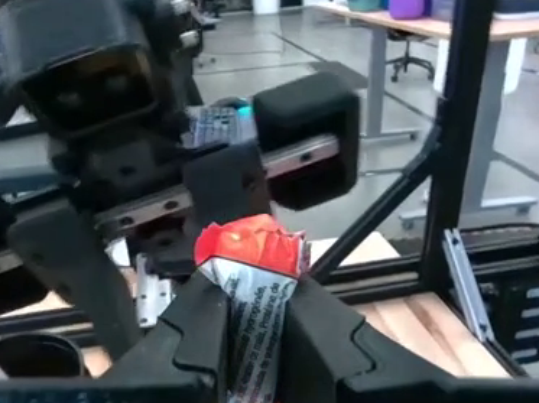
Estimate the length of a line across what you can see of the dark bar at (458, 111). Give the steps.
Physical size ≈ 4.5 cm
Opposite edges: (438, 108), (475, 114)
Apparent size = √((475 − 438)² + (114 − 108)²) = 37 px
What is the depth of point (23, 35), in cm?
14.8
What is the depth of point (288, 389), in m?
0.089
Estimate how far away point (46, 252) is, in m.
0.173
